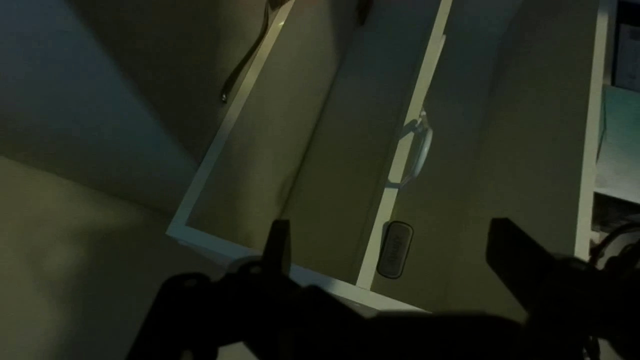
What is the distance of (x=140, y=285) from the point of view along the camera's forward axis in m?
0.614

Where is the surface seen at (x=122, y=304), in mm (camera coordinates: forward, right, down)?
(605, -328, 203)

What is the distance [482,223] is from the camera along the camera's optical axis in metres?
0.608

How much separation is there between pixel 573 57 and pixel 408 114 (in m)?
0.259

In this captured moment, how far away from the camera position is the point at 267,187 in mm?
594

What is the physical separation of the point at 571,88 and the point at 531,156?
9.8 cm

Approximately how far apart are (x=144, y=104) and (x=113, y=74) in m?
0.034

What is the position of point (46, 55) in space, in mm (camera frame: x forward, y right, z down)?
(240, -180, -82)

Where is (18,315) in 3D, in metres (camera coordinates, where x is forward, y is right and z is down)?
(0.592, -0.490, 0.217)

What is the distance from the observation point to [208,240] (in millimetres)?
349

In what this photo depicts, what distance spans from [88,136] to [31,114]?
4.9 cm

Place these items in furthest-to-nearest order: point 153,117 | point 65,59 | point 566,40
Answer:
point 566,40 → point 153,117 → point 65,59

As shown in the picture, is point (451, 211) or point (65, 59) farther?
point (451, 211)

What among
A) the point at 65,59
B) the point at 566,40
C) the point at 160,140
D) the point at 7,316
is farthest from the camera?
the point at 7,316

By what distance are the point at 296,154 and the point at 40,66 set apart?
50.1 centimetres

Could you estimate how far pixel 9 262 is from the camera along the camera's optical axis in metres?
0.615

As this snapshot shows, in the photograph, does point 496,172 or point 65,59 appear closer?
point 65,59

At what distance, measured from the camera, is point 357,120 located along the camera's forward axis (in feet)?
2.743

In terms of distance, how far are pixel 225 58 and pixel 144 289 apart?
0.444 m

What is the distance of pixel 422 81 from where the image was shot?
15.91 inches

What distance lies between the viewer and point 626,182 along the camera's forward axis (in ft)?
1.237

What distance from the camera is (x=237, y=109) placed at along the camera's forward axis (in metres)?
0.395

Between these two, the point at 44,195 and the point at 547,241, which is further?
the point at 44,195
